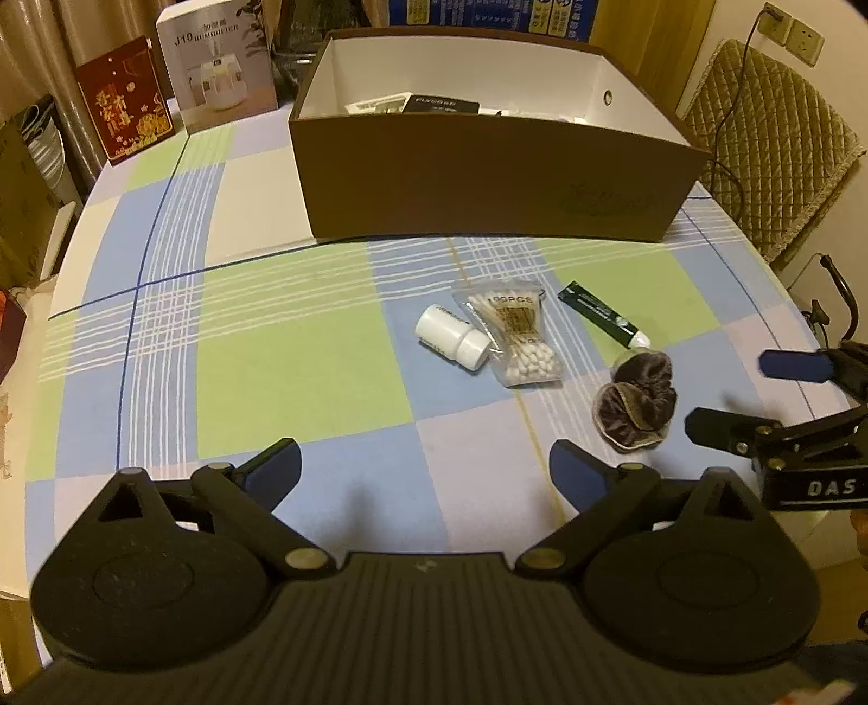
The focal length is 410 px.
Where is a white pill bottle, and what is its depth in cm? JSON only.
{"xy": [441, 329], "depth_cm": 25.9}
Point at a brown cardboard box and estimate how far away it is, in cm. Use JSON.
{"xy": [616, 174], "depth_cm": 27.8}
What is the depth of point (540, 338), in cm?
25.1
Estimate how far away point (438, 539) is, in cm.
21.1
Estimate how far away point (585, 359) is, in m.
0.278
